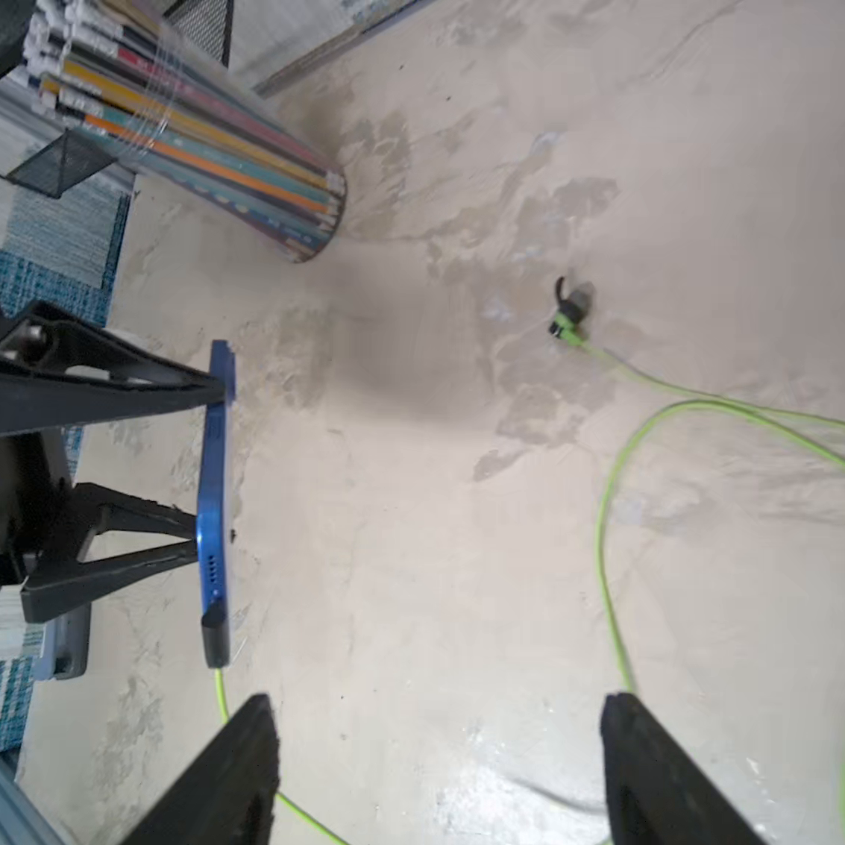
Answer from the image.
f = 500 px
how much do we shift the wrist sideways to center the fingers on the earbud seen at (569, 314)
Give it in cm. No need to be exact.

7 centimetres to the right

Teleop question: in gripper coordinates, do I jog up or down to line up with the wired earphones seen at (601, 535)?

down

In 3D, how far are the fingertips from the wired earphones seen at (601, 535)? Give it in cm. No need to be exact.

18 centimetres

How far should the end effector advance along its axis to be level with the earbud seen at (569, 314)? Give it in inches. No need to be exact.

8 inches

